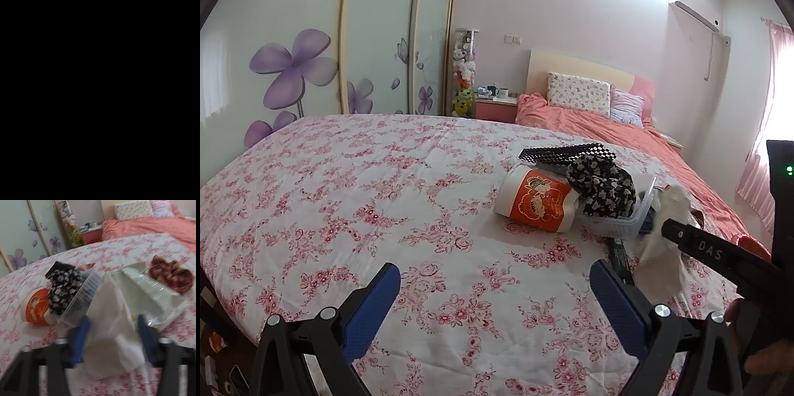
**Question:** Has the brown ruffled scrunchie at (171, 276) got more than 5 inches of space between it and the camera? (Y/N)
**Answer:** Y

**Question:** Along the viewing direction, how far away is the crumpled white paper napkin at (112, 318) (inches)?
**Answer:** The crumpled white paper napkin at (112, 318) sits about 4.3 inches away.

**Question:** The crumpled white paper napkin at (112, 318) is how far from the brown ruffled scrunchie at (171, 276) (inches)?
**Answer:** Best guess: 5.4 inches.

